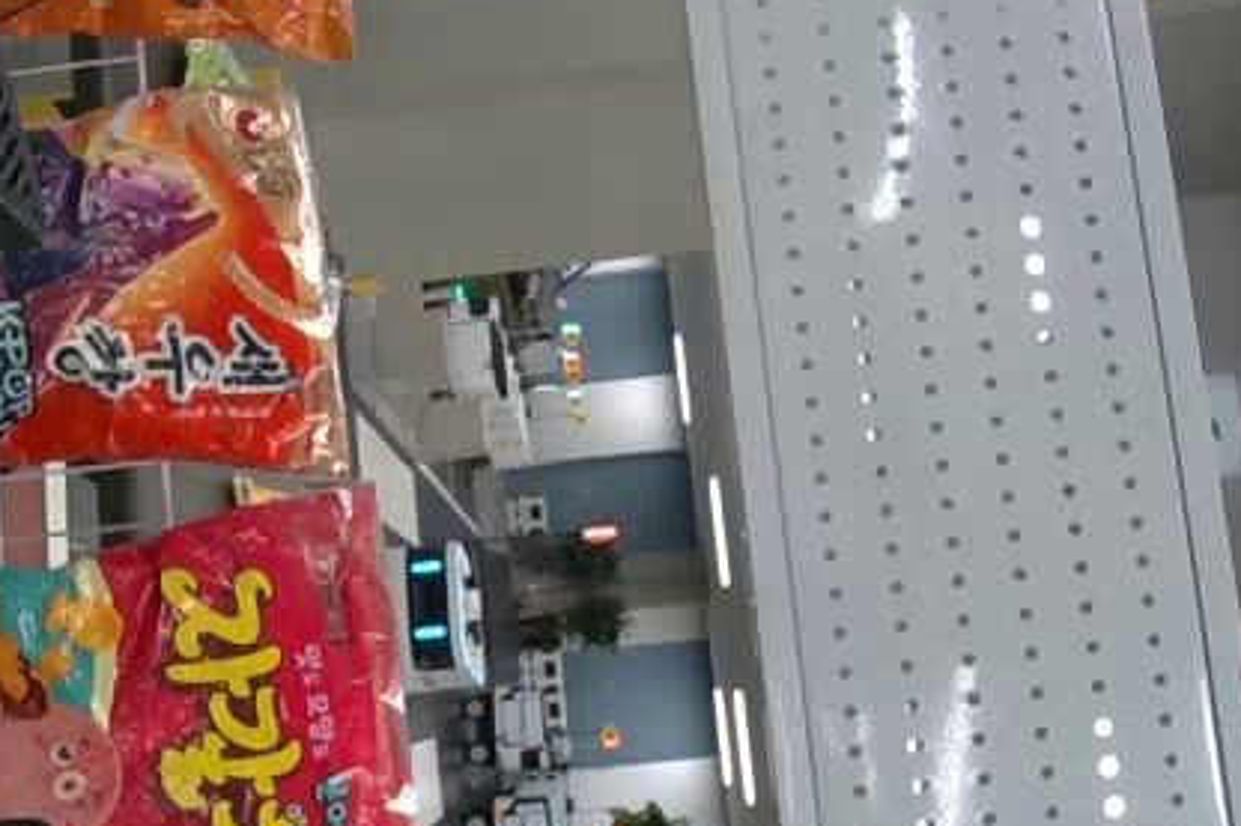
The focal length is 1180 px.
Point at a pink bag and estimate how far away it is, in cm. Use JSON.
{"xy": [243, 714], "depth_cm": 43.4}
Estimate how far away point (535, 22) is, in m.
1.770
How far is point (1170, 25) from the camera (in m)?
1.766
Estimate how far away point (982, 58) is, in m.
0.492
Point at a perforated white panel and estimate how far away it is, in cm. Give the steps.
Position in the image: (976, 538)
Edges: (734, 576), (1224, 502)
Size in pixels = sqrt((1224 - 734)^2 + (576 - 502)^2) = 496 px
Actual size ≈ 19.7 cm
Distance = focal length * actual size / size in pixels = 1180 * 19.7 / 496 = 46.9 cm
